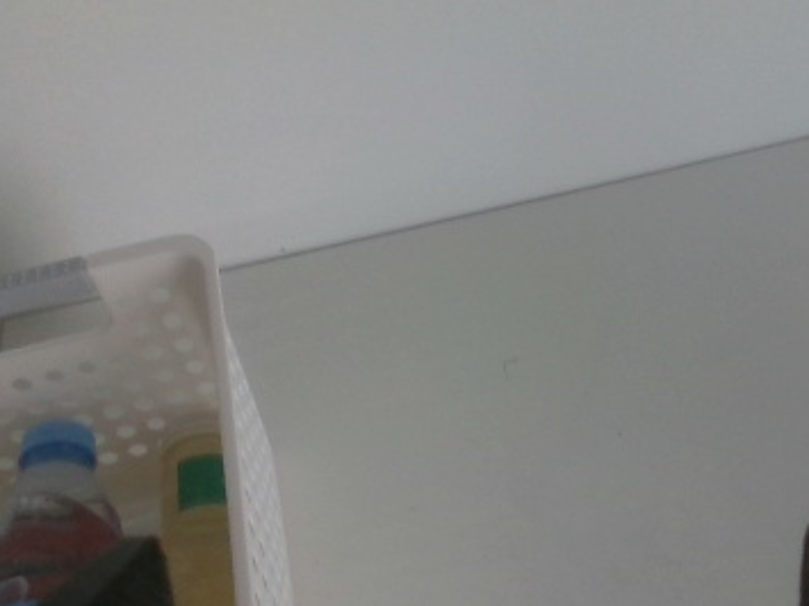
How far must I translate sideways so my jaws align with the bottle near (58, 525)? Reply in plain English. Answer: With respect to the gripper tips, the lateral displacement of the bottle near (58, 525) is 17.5 centimetres to the left.
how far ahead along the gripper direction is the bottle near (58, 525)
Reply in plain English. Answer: Only counting the approach direction, the bottle near (58, 525) is forward of the fingertip plane by 27.7 centimetres.
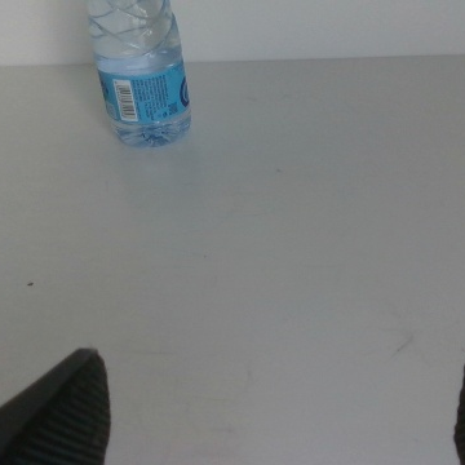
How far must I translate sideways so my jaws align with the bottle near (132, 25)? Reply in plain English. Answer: With respect to the gripper tips, the lateral displacement of the bottle is 9.4 centimetres to the left.
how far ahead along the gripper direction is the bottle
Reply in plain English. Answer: Only counting the approach direction, the bottle is forward of the fingertip plane by 33.6 centimetres.
